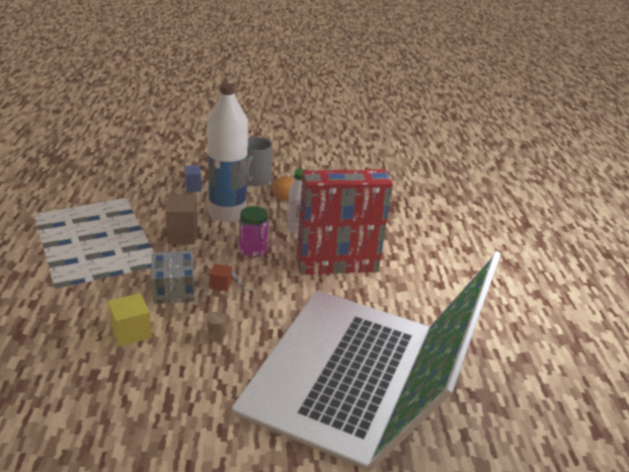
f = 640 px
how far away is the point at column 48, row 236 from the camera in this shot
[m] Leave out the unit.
1.37
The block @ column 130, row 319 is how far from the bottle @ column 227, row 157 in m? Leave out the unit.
0.45
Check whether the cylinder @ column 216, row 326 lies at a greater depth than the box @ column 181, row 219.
no
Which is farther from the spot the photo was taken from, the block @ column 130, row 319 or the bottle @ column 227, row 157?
bottle
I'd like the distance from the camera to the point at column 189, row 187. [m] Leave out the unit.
1.57
